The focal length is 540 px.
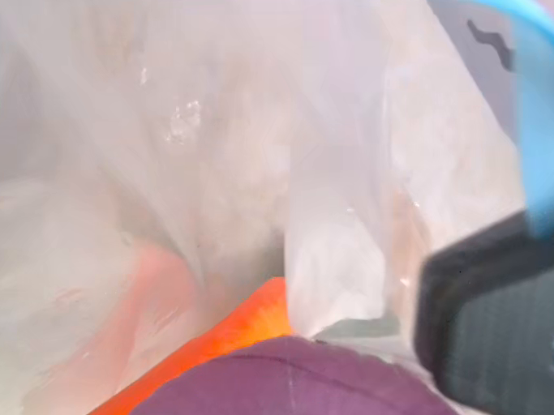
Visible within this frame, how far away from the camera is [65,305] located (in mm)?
246

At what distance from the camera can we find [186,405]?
0.074 metres

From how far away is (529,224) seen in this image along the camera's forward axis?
2.77 inches

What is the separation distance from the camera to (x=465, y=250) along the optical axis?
0.232 ft

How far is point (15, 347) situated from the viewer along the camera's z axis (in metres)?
0.229

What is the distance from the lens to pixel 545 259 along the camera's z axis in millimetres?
64

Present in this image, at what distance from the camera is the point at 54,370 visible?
0.233m

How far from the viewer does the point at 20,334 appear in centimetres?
23.2

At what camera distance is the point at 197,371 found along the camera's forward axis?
78 millimetres
